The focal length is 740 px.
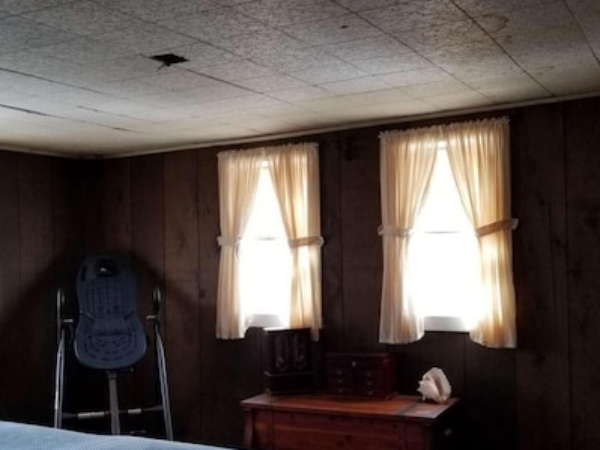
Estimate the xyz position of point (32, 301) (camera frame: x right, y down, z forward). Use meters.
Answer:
(-2.14, 0.61, 5.86)

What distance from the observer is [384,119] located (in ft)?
16.4

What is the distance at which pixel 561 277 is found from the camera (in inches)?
178

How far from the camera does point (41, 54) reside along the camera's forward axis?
325 cm

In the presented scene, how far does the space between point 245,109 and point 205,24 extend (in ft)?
5.35

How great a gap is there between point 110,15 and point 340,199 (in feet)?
8.86

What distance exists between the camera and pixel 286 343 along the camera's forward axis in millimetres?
5007

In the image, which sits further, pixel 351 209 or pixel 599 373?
pixel 351 209

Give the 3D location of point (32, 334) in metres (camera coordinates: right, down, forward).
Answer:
(-2.13, 0.87, 5.84)

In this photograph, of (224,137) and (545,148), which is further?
(224,137)

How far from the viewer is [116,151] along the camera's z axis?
605 centimetres

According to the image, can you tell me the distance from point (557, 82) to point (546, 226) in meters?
0.91

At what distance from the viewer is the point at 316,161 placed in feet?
17.2

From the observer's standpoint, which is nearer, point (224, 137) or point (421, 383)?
point (421, 383)

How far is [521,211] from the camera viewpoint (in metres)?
4.64

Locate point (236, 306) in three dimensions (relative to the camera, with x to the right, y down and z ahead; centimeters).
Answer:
(-47, 60, 546)

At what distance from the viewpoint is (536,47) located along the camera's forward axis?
3.40 m

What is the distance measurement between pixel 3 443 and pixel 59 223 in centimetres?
357

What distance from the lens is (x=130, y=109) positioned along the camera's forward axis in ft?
14.5

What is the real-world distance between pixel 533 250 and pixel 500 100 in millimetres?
936

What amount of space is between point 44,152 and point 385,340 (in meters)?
3.16
